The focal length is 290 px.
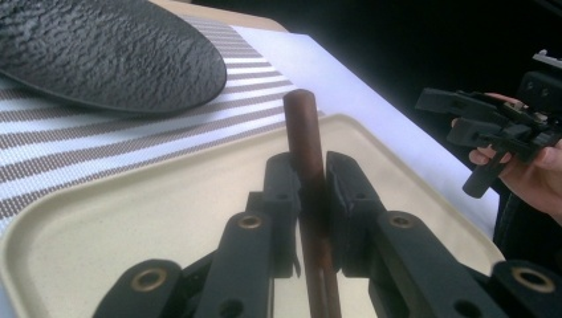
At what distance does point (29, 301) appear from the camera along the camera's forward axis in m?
0.123

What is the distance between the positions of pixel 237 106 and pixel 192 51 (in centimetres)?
8.0

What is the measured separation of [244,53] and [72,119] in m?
0.267

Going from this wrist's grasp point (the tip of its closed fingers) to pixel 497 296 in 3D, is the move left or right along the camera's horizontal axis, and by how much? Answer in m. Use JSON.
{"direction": "right", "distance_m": 0.030}

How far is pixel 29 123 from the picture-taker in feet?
0.608

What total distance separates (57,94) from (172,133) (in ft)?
0.264

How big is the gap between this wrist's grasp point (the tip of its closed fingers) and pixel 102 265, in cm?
11.8

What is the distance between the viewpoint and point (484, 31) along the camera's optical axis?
83.7 centimetres

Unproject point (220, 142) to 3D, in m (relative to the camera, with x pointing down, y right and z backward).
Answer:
(-0.015, -0.055, -0.262)

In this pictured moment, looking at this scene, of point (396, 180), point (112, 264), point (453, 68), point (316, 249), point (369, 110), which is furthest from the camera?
point (453, 68)

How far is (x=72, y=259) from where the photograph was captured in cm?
14.3

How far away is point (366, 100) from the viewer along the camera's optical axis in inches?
20.71

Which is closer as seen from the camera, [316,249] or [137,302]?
[137,302]

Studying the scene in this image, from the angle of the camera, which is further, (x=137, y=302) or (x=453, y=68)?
(x=453, y=68)

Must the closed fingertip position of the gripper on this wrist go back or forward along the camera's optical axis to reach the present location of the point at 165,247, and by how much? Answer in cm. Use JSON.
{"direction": "forward", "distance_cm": 5.6}

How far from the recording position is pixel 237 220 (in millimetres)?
67

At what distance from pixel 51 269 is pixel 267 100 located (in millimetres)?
266

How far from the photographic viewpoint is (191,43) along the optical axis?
32.4cm

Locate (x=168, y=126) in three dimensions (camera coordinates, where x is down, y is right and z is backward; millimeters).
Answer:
(-28, -95, -243)

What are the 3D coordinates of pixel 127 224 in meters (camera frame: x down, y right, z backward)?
(0.038, -0.090, -0.168)

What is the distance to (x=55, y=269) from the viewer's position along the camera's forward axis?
5.40 inches

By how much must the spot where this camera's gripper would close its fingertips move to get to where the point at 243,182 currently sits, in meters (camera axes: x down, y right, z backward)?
(0.011, -0.041, -0.121)

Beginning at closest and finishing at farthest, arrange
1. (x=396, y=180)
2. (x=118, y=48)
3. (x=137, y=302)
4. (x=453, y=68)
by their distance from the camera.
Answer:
(x=137, y=302)
(x=118, y=48)
(x=396, y=180)
(x=453, y=68)

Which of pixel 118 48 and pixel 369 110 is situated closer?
pixel 118 48

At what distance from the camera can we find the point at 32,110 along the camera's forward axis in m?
0.193

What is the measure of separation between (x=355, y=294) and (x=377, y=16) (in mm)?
983

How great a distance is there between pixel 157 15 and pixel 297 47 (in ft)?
0.947
